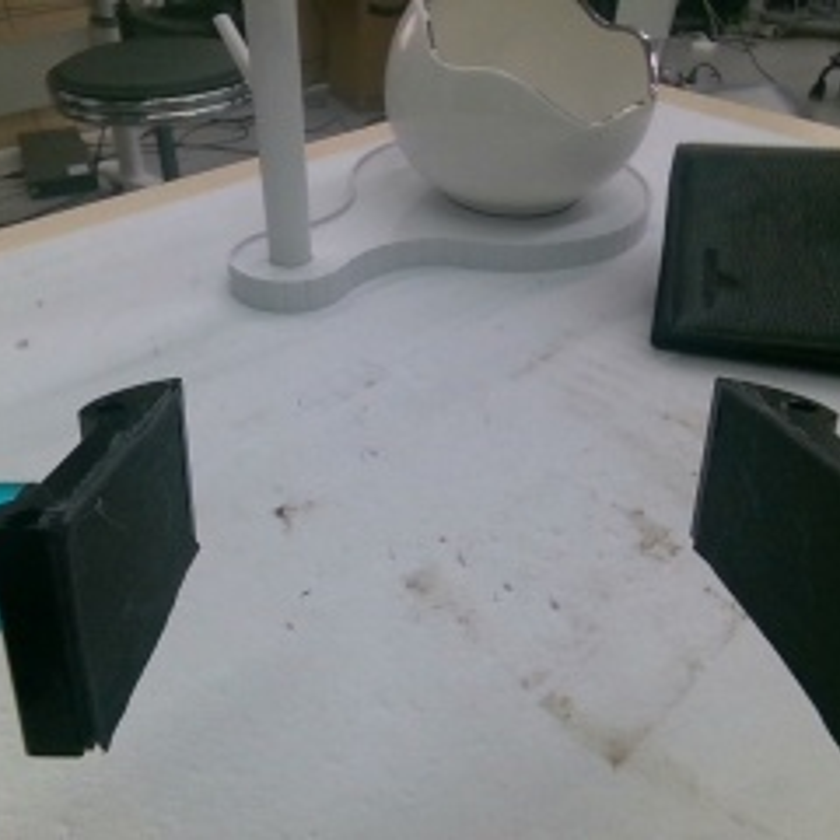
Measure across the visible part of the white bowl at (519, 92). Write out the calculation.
Physical span ≈ 12.4 cm
Opposite edges: (386, 108), (649, 108)
Span in pixels = 649 - 386 = 263 px
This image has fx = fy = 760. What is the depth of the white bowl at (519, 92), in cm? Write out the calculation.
Distance from the camera = focal length · physical span / span in pixels = 760 · 12.4 / 263 = 35.8 cm
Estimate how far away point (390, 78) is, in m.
0.37
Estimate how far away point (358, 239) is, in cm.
37.0
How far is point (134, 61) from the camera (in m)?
1.14
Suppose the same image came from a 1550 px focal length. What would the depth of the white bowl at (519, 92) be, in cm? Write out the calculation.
Distance from the camera = focal length · physical span / span in pixels = 1550 · 12.4 / 263 = 73.1 cm
